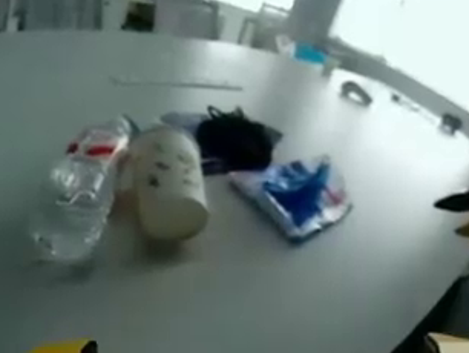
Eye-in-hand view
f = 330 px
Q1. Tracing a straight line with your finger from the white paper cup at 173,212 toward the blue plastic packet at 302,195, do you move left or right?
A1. Right

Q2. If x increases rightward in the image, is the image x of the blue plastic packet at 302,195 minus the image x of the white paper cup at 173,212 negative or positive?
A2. Positive

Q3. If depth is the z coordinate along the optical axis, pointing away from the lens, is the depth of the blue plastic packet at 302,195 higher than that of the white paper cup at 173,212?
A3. Yes

